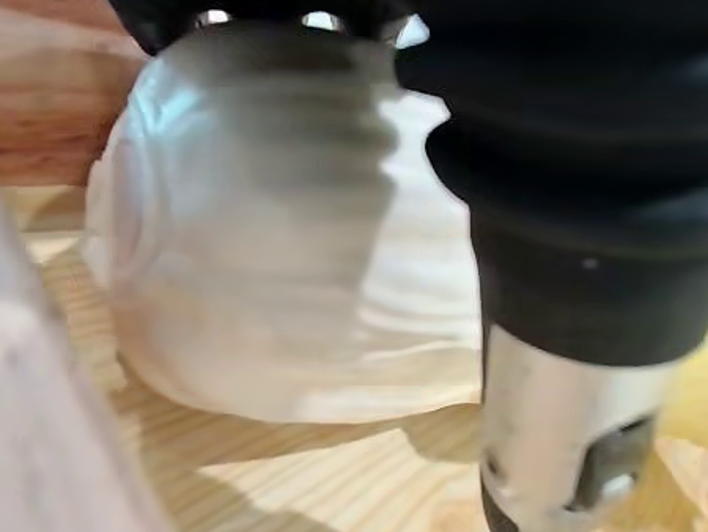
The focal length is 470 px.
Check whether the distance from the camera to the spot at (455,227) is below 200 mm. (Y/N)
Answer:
Y
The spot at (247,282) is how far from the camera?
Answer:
6.8 cm
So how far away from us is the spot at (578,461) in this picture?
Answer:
6.3 cm
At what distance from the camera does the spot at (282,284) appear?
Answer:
6.9 cm
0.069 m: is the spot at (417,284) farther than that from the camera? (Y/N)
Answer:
Y
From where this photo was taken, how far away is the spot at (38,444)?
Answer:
4.1 cm
